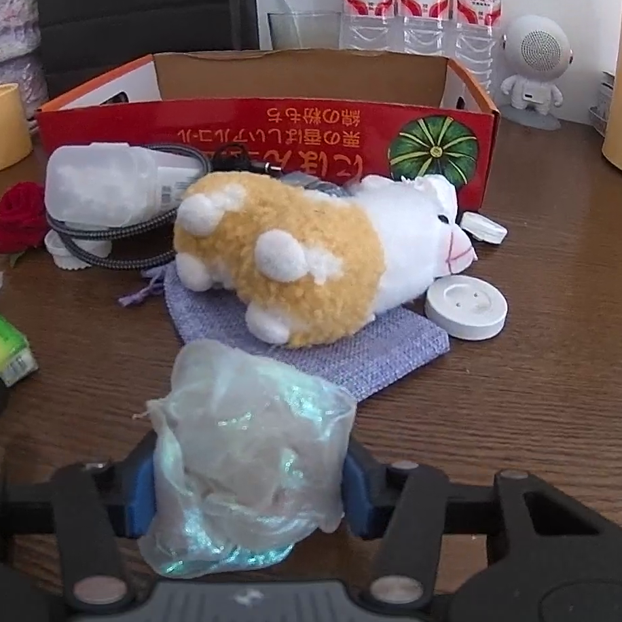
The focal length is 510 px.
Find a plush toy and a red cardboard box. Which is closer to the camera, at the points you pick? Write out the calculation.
Plush toy: pixel (314, 263), depth ≈ 18.2 cm
Red cardboard box: pixel (337, 116), depth ≈ 29.8 cm
Comparison: 18.2 < 29.8
Answer: plush toy
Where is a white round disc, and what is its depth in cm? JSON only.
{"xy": [465, 306], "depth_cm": 22.4}
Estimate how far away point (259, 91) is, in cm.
51.2
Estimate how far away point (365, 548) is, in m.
0.146
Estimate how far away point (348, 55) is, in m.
0.466
